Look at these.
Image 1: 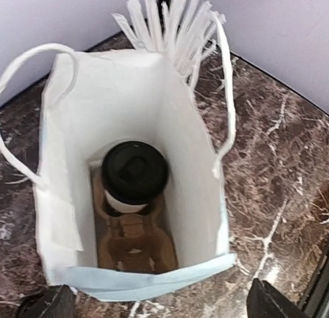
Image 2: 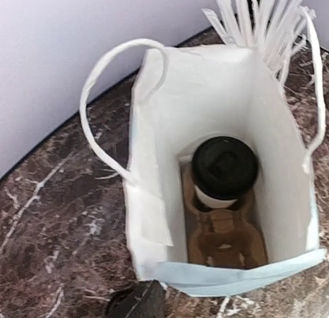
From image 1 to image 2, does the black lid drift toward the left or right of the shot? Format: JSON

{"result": "right"}

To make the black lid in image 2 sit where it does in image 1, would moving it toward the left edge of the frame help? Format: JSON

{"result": "yes"}

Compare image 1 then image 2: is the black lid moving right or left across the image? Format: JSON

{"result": "right"}

